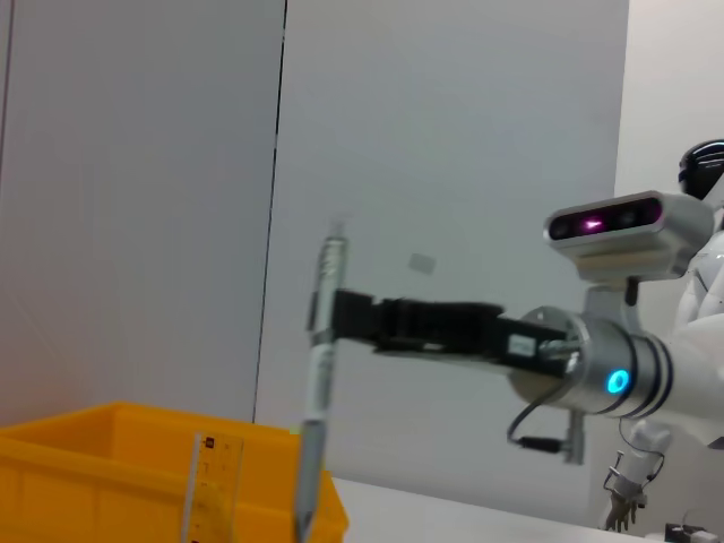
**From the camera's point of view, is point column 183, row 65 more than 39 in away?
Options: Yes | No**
No

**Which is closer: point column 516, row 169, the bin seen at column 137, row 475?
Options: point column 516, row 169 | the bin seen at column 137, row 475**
the bin seen at column 137, row 475

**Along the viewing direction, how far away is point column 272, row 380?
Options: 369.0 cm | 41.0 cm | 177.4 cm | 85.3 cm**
85.3 cm

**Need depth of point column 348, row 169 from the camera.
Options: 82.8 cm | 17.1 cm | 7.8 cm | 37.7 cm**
82.8 cm

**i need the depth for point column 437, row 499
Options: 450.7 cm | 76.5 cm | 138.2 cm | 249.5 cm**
76.5 cm

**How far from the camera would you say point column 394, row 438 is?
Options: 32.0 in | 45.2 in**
32.0 in

